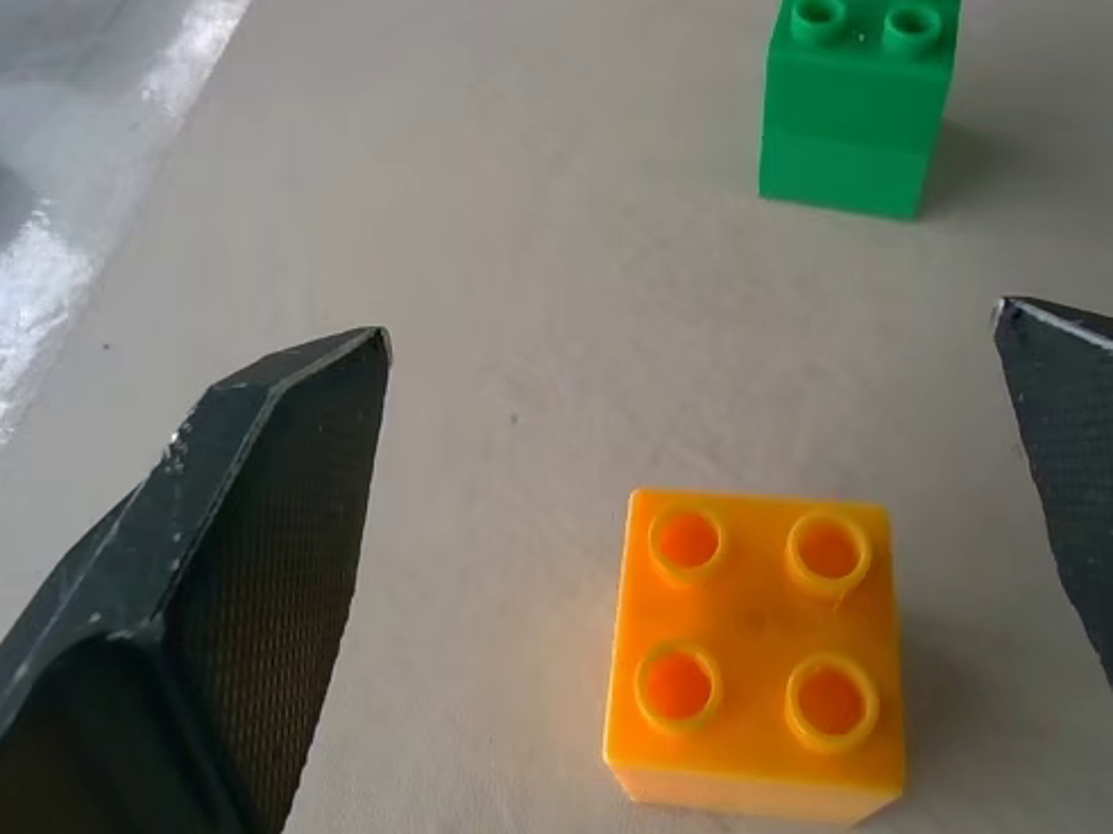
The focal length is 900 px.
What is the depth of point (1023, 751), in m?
0.111
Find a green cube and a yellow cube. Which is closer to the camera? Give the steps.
Green cube: pixel (862, 48), depth ~ 14.9 cm
Yellow cube: pixel (755, 701), depth ~ 9.8 cm
Comparison: 9.8 < 14.9
Closer to the camera: yellow cube
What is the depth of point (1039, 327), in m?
0.095
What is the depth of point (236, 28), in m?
0.222
